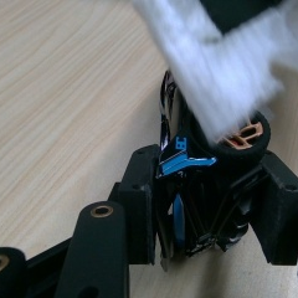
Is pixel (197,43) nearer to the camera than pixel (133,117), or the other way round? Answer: pixel (197,43)
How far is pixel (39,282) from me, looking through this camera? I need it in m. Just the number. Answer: 0.064
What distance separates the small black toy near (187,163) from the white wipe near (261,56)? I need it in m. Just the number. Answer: 0.042
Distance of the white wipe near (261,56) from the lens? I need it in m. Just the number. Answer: 0.084
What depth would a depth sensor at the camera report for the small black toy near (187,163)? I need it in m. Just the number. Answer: 0.081
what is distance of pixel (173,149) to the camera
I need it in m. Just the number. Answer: 0.085
